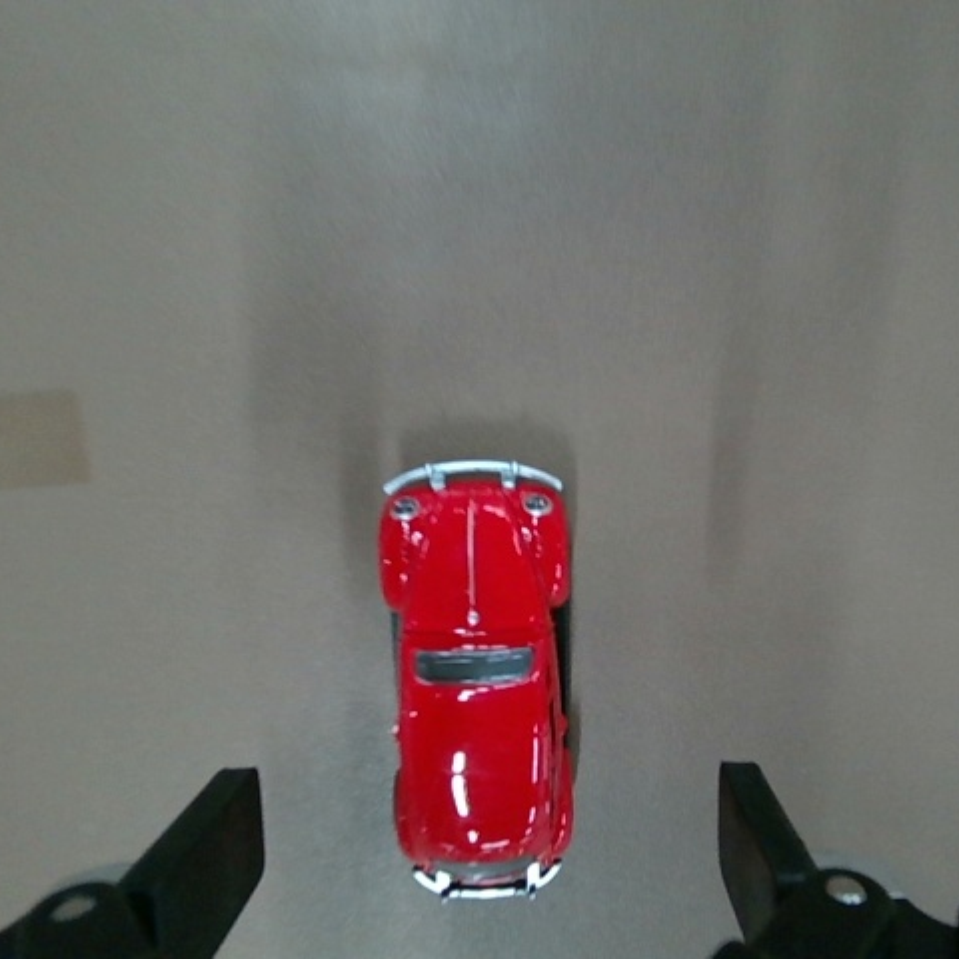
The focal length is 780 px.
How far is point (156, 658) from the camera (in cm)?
20.1
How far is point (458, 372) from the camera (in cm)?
19.2
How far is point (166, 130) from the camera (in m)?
0.180
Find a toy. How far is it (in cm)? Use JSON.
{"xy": [472, 538], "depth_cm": 17.2}
